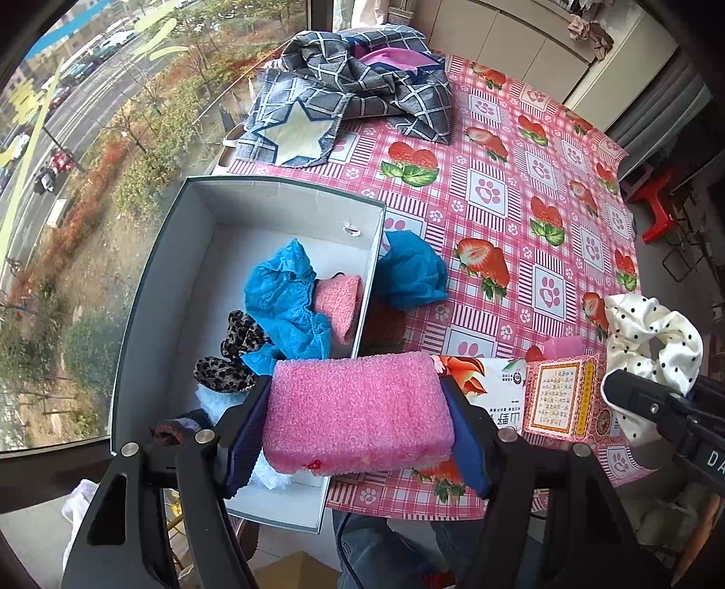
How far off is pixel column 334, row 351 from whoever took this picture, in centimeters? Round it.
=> 25
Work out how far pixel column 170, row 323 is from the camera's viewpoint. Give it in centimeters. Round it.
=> 26
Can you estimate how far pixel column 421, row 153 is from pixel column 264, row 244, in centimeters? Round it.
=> 27
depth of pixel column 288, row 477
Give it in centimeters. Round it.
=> 22
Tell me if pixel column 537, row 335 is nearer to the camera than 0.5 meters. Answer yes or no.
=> yes
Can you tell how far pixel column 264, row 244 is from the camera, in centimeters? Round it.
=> 31
